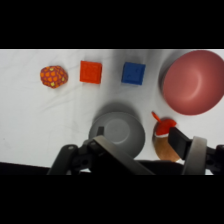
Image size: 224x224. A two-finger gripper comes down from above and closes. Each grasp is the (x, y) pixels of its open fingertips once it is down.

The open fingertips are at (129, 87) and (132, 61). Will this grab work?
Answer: Yes

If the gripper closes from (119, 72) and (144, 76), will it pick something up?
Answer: Yes

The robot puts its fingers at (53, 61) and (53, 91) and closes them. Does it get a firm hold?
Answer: Yes

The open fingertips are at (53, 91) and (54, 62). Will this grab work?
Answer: Yes

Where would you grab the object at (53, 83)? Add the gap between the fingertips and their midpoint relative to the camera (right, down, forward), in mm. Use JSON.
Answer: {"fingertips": [[54, 61], [56, 92]], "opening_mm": 87, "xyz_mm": [-170, -108, 360]}

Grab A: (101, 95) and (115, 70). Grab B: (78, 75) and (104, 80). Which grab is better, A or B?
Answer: B

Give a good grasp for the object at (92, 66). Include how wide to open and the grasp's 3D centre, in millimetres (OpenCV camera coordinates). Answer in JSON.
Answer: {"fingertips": [[78, 71], [104, 74]], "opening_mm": 77, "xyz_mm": [-62, -121, 363]}

